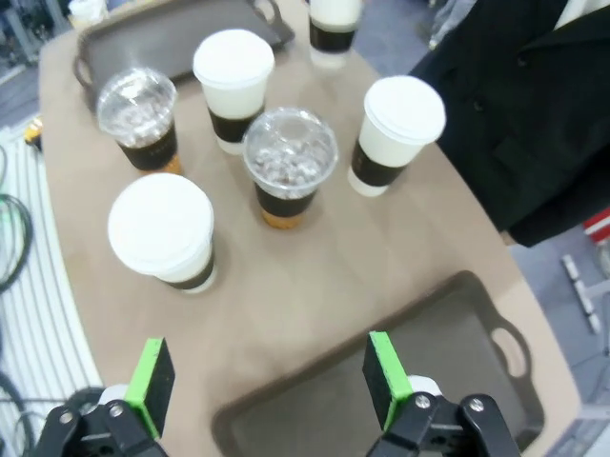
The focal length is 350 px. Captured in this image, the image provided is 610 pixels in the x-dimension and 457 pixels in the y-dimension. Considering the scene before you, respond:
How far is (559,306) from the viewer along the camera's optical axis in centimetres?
150.2

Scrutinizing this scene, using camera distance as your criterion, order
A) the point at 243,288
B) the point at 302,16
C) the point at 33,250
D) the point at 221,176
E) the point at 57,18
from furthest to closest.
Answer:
the point at 57,18 → the point at 302,16 → the point at 33,250 → the point at 221,176 → the point at 243,288

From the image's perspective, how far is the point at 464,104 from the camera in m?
0.49

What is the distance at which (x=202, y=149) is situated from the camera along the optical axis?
0.48m

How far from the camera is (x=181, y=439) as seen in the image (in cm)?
34.4

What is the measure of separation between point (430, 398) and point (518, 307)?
0.46 meters

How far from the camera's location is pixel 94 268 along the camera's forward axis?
40.1cm

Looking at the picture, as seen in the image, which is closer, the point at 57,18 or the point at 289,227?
the point at 289,227

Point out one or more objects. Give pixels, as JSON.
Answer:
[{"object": "tray", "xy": [410, 362]}]

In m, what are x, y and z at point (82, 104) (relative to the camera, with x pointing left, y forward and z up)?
(0.395, 0.491, 0.237)

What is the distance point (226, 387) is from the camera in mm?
374

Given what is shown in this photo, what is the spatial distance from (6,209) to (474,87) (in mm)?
920

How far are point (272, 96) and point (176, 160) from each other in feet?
0.66

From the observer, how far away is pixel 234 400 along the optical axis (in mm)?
370

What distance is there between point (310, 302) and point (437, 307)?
0.17 meters

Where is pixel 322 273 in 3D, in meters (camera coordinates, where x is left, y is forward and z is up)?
(-0.021, 0.436, -0.045)

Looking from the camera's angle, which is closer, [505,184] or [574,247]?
[505,184]

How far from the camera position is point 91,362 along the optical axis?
489 mm
